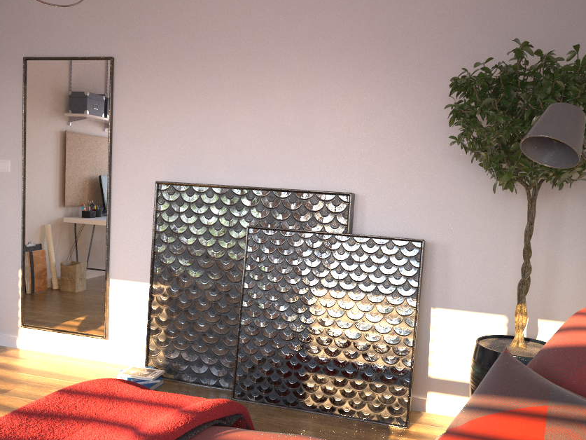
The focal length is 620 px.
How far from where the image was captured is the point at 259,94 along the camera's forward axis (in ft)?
12.3

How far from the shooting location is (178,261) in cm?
385

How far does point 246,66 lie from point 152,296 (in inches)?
60.4

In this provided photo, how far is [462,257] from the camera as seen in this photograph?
137 inches

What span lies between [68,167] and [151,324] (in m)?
1.20

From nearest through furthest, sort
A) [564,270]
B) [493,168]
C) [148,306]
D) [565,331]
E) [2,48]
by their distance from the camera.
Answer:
1. [565,331]
2. [493,168]
3. [564,270]
4. [148,306]
5. [2,48]

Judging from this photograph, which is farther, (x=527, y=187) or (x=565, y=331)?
(x=527, y=187)

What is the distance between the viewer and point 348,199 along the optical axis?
355 cm

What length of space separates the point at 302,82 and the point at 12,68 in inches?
80.7

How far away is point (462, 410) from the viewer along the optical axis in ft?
5.06

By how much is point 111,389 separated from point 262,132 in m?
2.11

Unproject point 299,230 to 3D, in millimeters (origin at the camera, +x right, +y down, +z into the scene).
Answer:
(36, 59, 3550)

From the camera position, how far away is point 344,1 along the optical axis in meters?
3.58

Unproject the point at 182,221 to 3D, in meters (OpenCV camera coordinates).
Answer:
(-0.69, 0.01, 3.84)

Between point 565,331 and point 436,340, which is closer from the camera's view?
point 565,331

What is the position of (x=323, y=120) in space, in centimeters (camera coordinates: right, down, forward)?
(18, -58, 365)

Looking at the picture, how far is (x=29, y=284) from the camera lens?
4.28m

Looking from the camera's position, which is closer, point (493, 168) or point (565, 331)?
point (565, 331)

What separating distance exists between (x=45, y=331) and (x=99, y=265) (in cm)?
67

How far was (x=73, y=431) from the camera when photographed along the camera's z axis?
1.72 m

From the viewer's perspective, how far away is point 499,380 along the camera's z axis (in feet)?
5.02

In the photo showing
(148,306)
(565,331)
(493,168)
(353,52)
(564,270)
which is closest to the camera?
(565,331)

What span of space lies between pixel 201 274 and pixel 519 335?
1858 millimetres
